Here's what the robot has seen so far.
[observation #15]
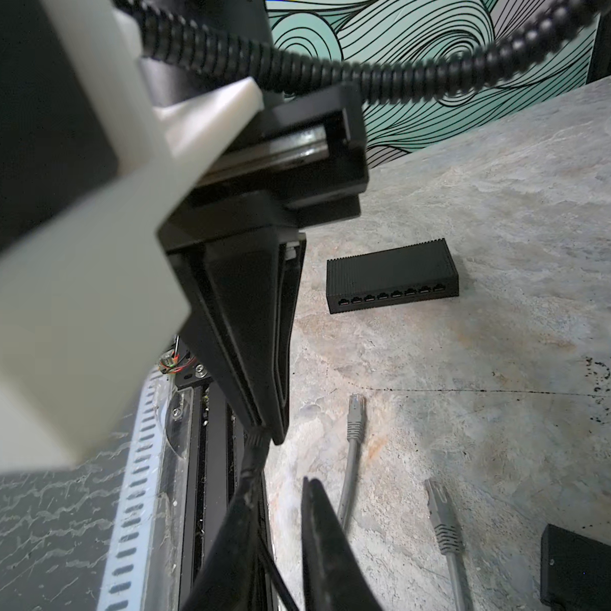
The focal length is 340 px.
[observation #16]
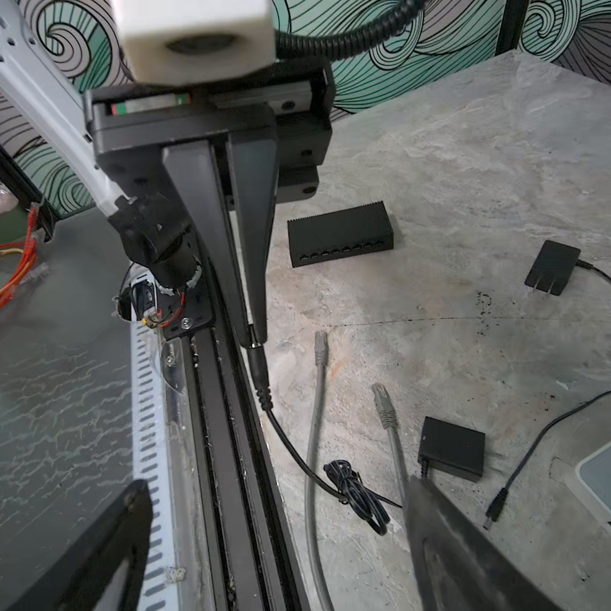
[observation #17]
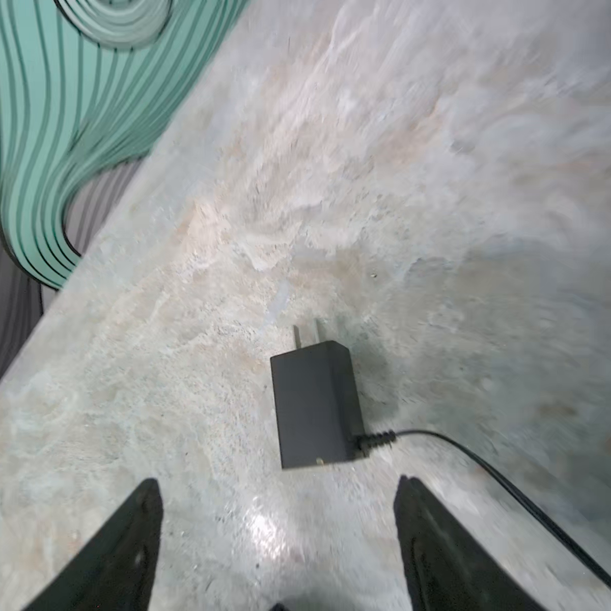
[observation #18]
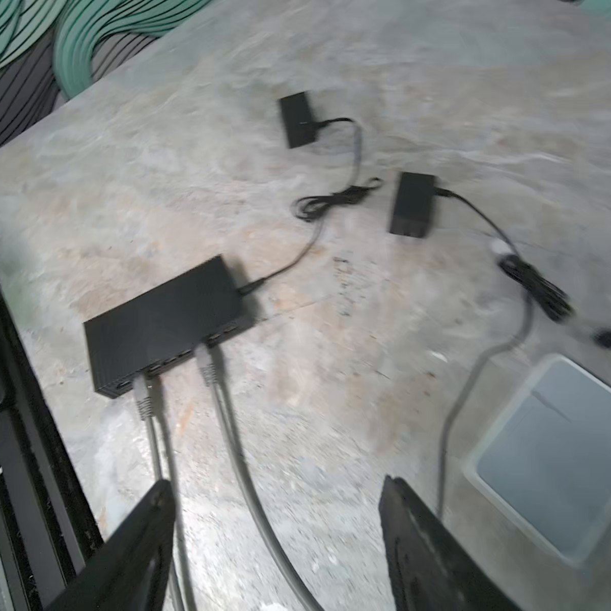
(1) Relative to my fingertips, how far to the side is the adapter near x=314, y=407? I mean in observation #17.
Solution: 1.8 cm to the right.
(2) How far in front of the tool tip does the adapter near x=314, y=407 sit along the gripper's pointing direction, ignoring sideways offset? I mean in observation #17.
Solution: 5.5 cm.
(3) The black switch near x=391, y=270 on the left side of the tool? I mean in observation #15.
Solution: No.
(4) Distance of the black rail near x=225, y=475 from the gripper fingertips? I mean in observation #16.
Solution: 27.9 cm.
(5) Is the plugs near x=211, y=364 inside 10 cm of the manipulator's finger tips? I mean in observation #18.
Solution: No.
